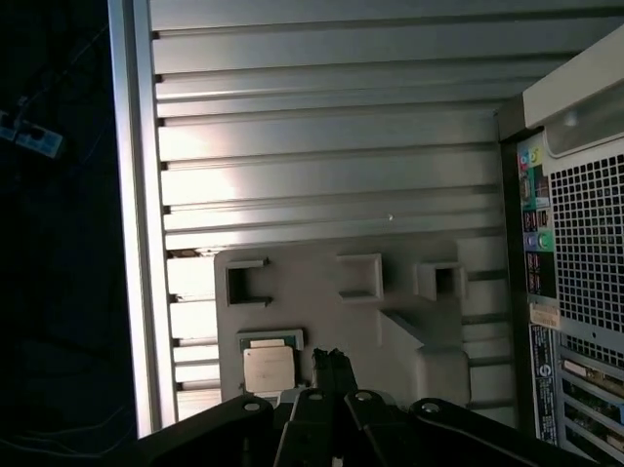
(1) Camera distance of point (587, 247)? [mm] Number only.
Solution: 265
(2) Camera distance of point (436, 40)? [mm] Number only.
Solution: 357
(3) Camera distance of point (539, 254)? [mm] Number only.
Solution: 318
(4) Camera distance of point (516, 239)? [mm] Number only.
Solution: 338
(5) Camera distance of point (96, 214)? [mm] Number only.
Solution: 1168
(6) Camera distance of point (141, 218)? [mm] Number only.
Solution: 348
